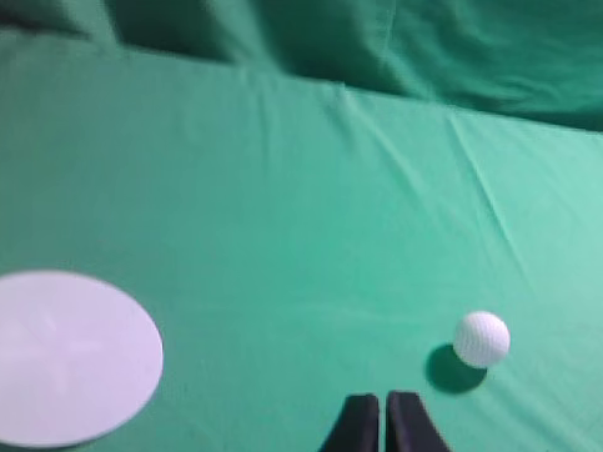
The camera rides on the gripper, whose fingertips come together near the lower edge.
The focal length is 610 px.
Measured from the fingertips, the pale round plate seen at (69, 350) is 30 cm away.
Counting only the direction the gripper points, the ball is ahead of the jaw tips by 28 cm.
The horizontal offset in the image from the tool tip to the ball is 7 cm to the right.
